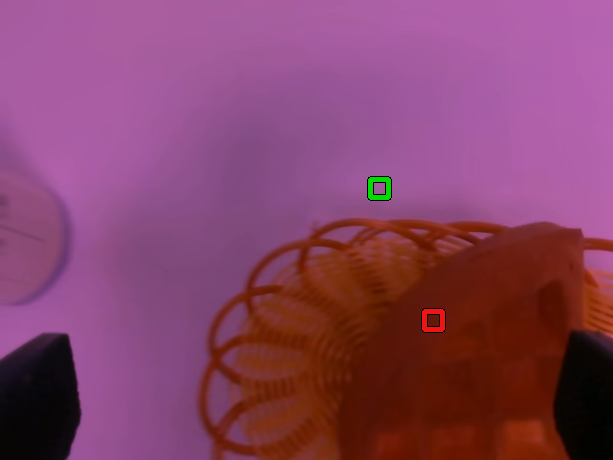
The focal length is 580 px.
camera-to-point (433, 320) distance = 0.171 m.
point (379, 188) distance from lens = 0.263 m.
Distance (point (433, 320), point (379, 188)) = 0.103 m.
